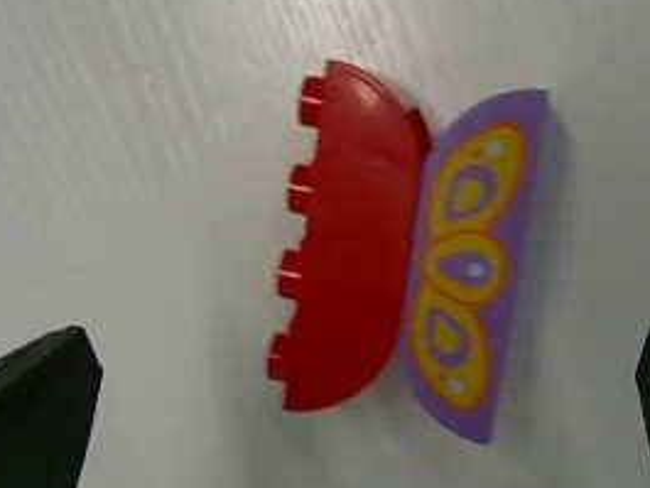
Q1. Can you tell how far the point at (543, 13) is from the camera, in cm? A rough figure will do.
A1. The camera is 18 cm from the point at (543, 13).

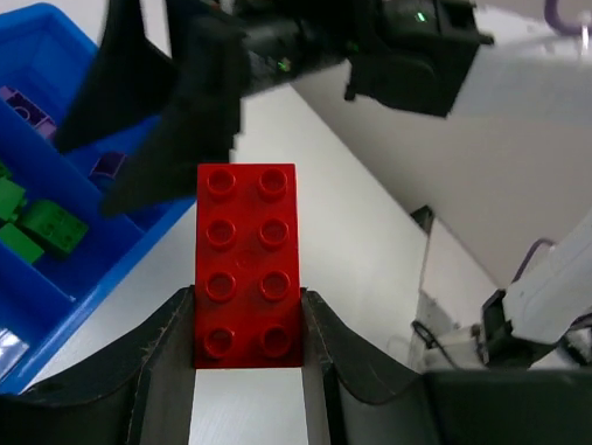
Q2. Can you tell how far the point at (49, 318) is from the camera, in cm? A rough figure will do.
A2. The camera is 31 cm from the point at (49, 318).

